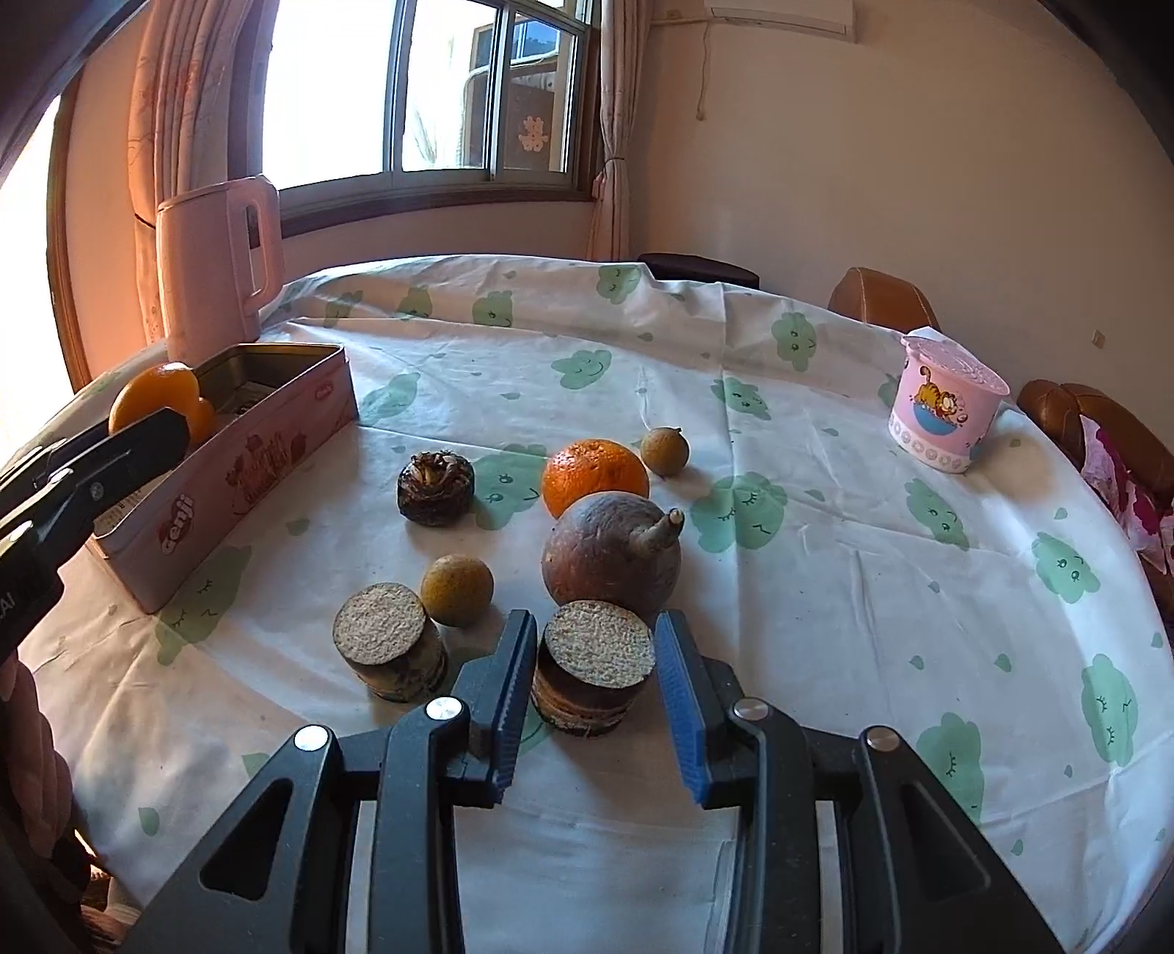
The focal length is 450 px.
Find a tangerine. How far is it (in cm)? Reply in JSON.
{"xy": [593, 465], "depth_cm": 18.3}
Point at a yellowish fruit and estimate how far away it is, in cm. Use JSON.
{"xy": [458, 584], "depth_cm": 14.7}
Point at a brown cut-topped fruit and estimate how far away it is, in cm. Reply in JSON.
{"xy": [596, 657], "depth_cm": 11.0}
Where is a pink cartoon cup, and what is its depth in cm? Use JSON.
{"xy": [947, 395], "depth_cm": 24.9}
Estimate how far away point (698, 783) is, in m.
0.07
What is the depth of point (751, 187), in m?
1.82
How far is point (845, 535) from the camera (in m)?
0.21
